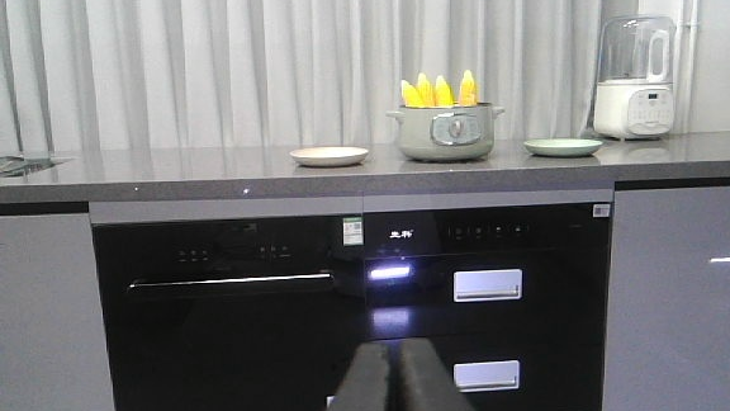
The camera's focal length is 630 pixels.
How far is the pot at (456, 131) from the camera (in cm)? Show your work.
Actual size ≈ 22.3 cm
Endpoints: (399, 135), (492, 130)
Apparent size = √((492 − 399)² + (135 − 130)²) = 93 px
Distance from the camera = focal length × actual size / apparent size = 630 × 22.3 / 93 = 151.1 cm
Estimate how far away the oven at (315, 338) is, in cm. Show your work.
Actual size ≈ 114.1 cm
Endpoints: (108, 349), (603, 323)
Apparent size = √((603 − 108)² + (349 − 323)²) = 496 px
Distance from the camera = focal length × actual size / apparent size = 630 × 114.1 / 496 = 144.9 cm
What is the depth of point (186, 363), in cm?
141.8
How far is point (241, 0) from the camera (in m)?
1.834
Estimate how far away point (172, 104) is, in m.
1.908
